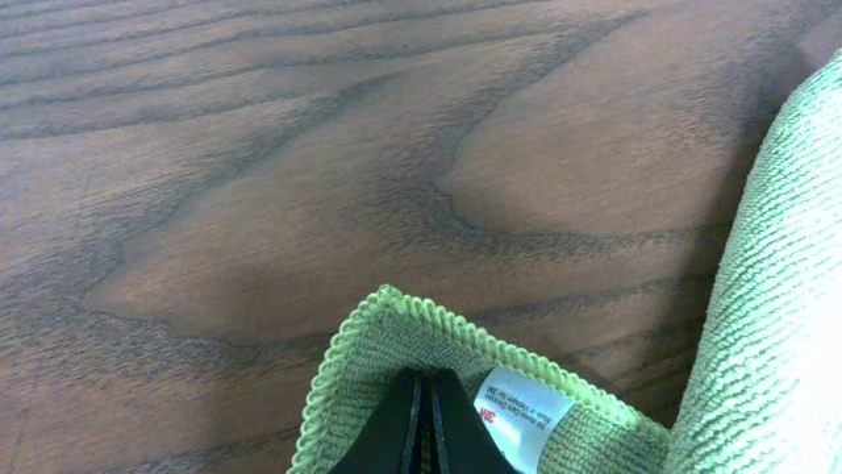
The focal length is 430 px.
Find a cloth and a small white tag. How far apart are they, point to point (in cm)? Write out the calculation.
Cloth: at (758, 425), depth ≈ 8.2 cm
Small white tag: at (521, 408), depth ≈ 9.8 cm
Offset in the image plane ≈ 4.2 cm
Depth offset = 9.8 − 8.2 = 1.6 cm
Distance = √(offset in the image plane² + depth offset²) = √(4.2² + 1.6²) = 4.5 cm
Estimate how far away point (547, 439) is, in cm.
9.8
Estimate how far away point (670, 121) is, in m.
0.13
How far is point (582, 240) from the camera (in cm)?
11.6
